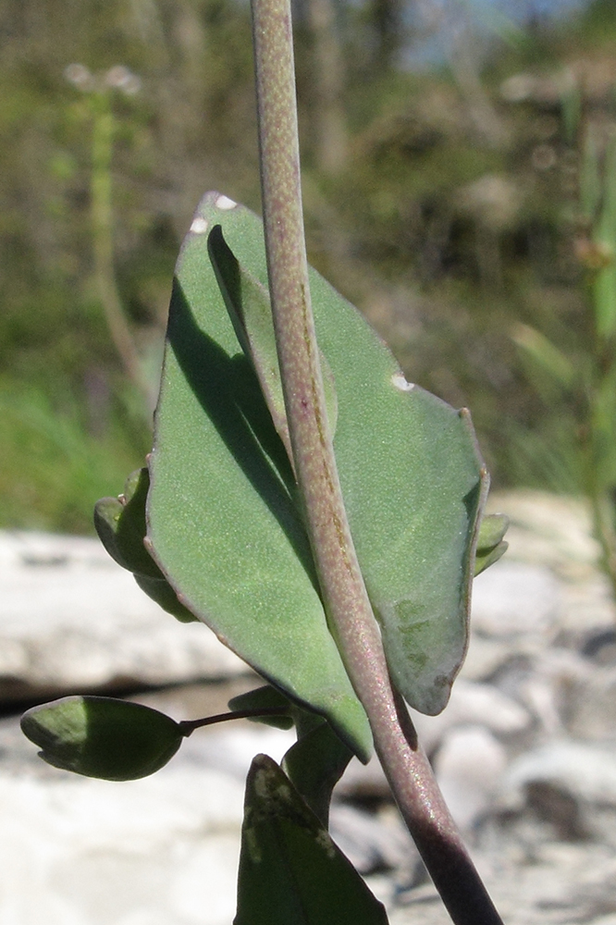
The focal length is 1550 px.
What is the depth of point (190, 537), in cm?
10.6
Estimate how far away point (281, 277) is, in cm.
10.0
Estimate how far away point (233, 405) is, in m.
0.113
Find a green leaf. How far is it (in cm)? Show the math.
Position in the image: (236, 502)
Edges: (194, 225), (365, 757)
Size in pixels = √((365 - 194)² + (757 - 225)²) = 559 px
Actual size ≈ 3.9 cm
Depth = focal length · actual size / size in pixels = 1550 · 3.9 / 559 = 10.8 cm
